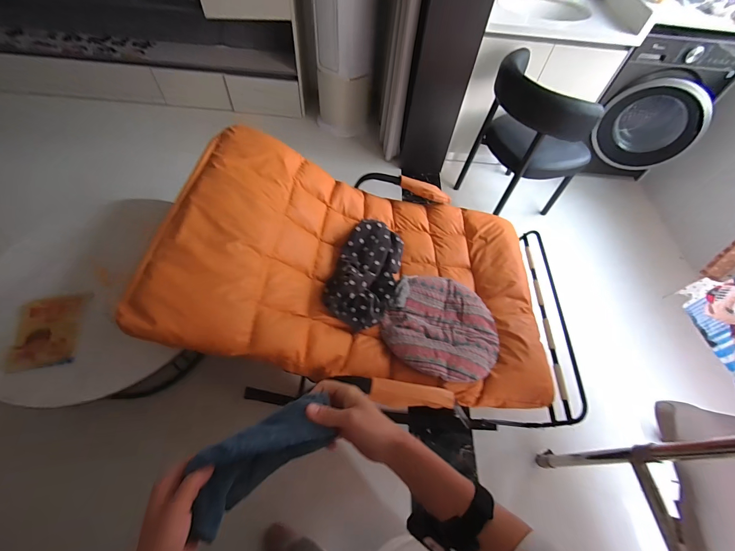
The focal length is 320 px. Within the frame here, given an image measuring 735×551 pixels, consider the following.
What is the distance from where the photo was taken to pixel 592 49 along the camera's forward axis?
5.398 ft

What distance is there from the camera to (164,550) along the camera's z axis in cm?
30.3

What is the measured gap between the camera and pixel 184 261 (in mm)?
884

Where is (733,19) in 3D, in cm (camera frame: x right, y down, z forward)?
(168.6, -118.2, 148.2)

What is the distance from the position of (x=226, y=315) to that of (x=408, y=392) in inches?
23.07

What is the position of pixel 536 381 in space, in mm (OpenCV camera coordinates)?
(565, 354, 1072)

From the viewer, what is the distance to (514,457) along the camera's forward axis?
4.133ft

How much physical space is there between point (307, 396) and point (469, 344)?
82.4 cm

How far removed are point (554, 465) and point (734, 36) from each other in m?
2.201

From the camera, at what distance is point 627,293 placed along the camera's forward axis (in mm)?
1544

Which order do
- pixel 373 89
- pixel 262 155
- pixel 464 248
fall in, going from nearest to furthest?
pixel 262 155, pixel 464 248, pixel 373 89

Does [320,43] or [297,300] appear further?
[320,43]

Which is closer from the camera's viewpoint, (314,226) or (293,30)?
(314,226)

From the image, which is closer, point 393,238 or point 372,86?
point 393,238

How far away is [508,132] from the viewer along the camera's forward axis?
1639 mm

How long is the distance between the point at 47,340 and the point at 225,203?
65.8 centimetres

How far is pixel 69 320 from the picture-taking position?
0.998 metres

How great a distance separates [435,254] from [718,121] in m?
1.802

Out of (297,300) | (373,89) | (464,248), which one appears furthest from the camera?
(373,89)

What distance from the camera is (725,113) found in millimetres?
1717

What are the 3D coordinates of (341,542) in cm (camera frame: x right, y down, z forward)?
(-10.8, 111.1, 133.5)

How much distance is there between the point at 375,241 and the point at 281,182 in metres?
0.404

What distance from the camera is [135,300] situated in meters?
0.804
